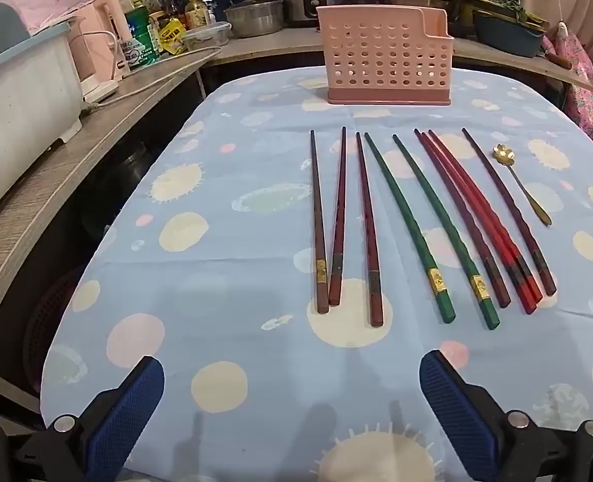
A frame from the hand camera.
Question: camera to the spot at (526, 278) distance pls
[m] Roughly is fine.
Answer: Looks like 0.18 m.

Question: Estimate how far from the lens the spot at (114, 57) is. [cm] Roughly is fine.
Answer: It's about 57 cm away.

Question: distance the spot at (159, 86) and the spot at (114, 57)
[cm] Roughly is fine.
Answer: About 31 cm, straight-line.

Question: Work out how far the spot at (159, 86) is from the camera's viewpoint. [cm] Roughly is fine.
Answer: Somewhere near 45 cm.

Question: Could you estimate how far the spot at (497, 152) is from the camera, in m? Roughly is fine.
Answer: That's 0.28 m.

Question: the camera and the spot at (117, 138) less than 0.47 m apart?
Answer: yes

